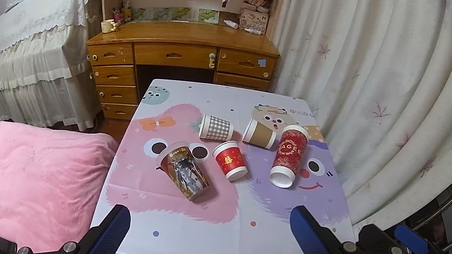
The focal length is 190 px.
Say the depth of the tall red patterned cup. Report lengths in m.
0.528
Find the cartoon-print table. Give the pixel, then the depth in m.
216,241, 0.429 m
Does this frame include the dark printed cup?
yes
